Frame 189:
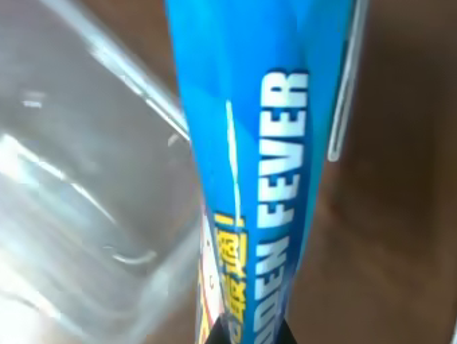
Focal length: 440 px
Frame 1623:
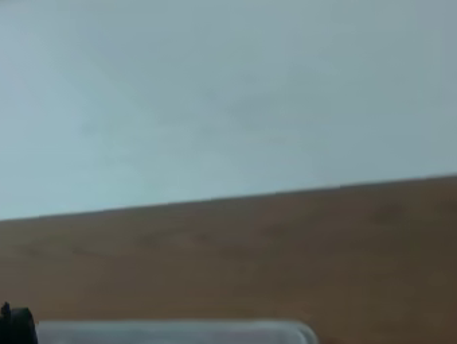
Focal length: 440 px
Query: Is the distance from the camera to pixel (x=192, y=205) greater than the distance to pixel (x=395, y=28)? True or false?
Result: True
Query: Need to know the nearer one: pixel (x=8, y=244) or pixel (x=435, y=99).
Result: Going with pixel (x=435, y=99).
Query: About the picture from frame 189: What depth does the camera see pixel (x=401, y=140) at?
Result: The depth is 35.8 centimetres.
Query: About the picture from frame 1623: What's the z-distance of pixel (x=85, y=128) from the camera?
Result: The depth is 69.6 centimetres.
